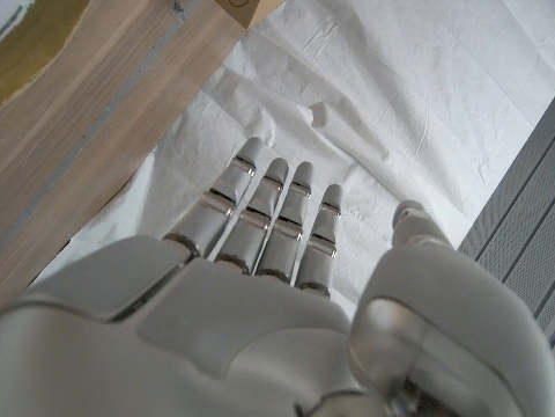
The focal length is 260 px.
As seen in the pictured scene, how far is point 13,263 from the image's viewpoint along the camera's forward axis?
427 mm

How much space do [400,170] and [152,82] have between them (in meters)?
0.603

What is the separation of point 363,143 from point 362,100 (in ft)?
0.396

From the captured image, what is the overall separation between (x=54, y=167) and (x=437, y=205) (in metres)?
0.851

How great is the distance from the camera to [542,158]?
1.376m

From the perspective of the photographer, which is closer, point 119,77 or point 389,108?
point 119,77

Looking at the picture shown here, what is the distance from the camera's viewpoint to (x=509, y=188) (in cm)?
137.8

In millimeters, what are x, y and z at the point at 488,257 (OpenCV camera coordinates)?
(1224, 263, 1341)

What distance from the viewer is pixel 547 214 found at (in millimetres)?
1209

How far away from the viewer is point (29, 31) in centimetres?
20.5

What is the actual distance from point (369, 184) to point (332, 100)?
23.9 cm

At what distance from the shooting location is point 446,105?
72.1 cm

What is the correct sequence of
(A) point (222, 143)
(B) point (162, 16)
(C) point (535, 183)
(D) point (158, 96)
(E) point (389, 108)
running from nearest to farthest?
(B) point (162, 16) → (D) point (158, 96) → (A) point (222, 143) → (E) point (389, 108) → (C) point (535, 183)

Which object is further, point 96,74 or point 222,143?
point 222,143

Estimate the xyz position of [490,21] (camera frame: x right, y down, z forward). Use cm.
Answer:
(65.1, -52.6, 71.9)

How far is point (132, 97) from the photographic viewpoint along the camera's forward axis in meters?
0.395

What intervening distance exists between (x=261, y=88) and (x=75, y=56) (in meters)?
0.436

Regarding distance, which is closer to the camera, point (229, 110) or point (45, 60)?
point (45, 60)

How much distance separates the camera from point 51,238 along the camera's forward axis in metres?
0.479

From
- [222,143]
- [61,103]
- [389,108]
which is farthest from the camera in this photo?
[389,108]

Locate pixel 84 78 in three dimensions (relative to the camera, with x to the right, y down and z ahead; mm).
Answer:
(-193, -122, 291)

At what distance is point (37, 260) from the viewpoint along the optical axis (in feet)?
1.613

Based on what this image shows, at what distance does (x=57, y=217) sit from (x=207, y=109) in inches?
13.70
